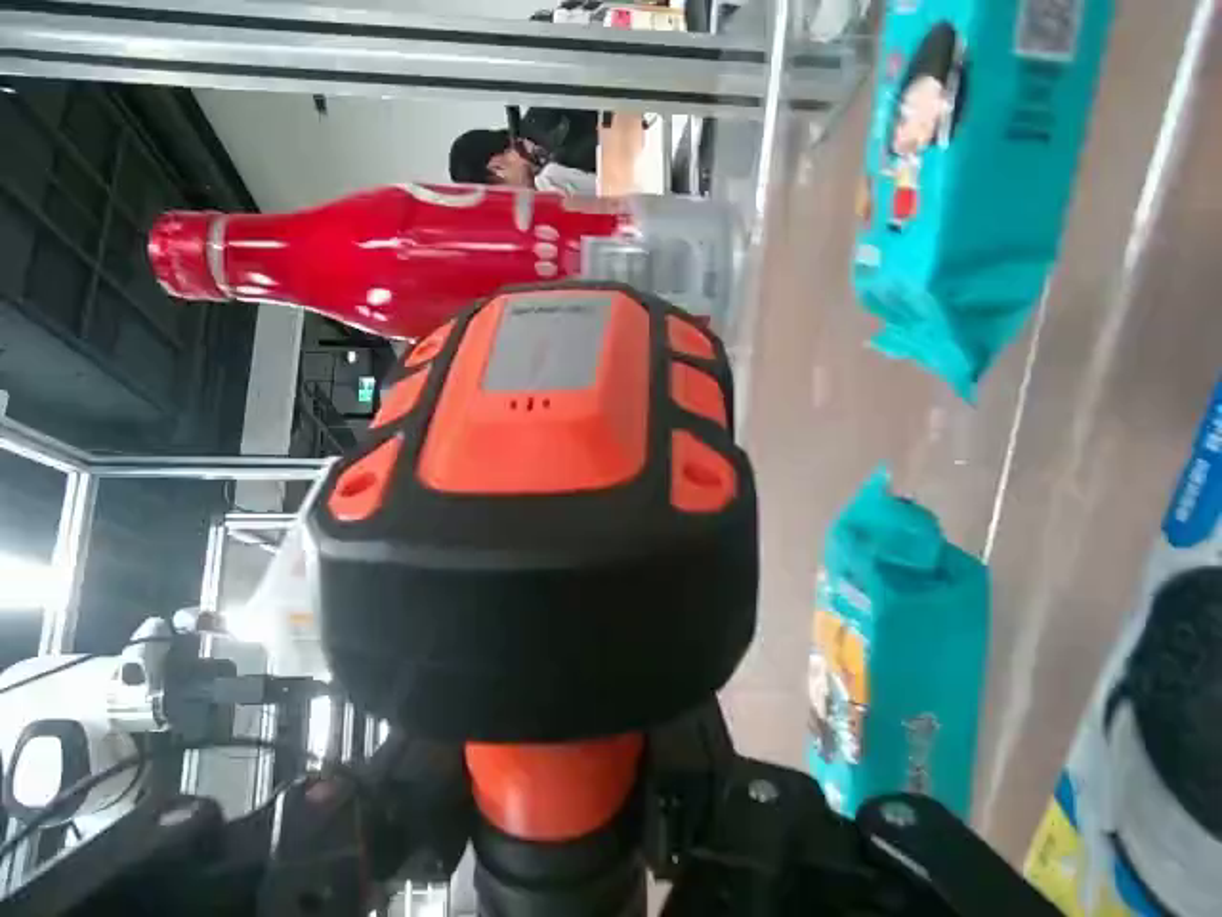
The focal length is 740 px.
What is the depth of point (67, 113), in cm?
364.5
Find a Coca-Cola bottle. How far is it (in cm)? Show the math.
Position in the image: (384, 258)
Edges: (159, 277), (734, 240)
Size in pixels = √((734 - 159)² + (277 - 240)²) = 576 px
True size ≈ 18.4 cm
Distance from the camera = focal length · true size / size in pixels = 740 · 18.4 / 576 = 23.6 cm
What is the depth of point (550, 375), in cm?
10.0
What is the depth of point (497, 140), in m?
2.260
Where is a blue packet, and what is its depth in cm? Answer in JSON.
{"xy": [986, 81], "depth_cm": 15.5}
